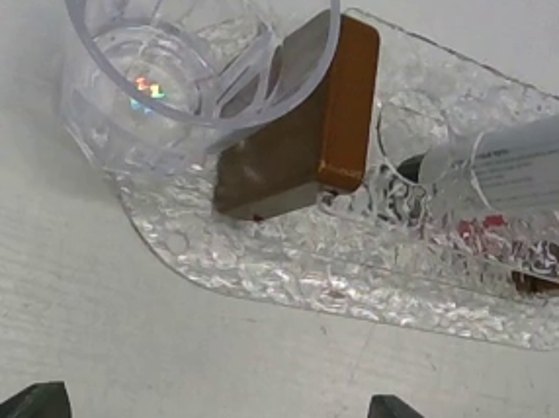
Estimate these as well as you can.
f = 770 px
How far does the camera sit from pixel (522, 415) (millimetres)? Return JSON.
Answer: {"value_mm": 391}
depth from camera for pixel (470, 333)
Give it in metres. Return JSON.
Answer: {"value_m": 0.381}
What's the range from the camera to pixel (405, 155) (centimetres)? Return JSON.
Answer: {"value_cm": 29.4}
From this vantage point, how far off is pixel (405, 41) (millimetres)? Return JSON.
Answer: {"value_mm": 292}
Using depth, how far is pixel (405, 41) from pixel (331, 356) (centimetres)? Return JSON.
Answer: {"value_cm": 13.6}
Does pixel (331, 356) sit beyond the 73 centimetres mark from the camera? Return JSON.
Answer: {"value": false}
